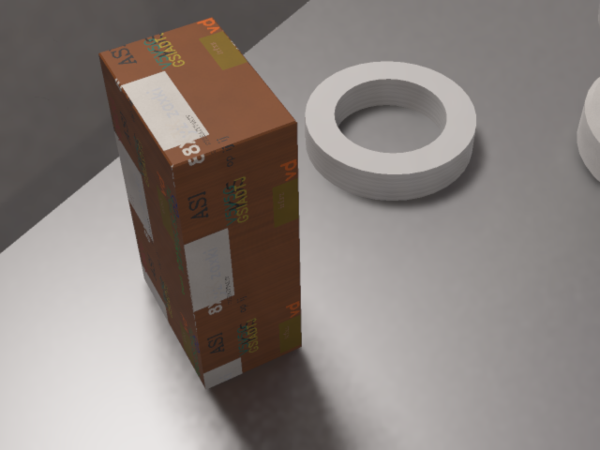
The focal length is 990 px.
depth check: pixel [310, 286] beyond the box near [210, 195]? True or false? true
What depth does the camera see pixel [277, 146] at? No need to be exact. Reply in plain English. I'd say 17 inches.
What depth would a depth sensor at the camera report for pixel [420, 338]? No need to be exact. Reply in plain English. Maybe 22 inches.
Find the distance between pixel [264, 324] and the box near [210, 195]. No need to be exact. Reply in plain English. Somewhere around 4 inches.
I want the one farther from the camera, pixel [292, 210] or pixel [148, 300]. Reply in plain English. Probably pixel [148, 300].
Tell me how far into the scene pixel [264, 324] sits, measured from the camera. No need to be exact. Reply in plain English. That's 21 inches.
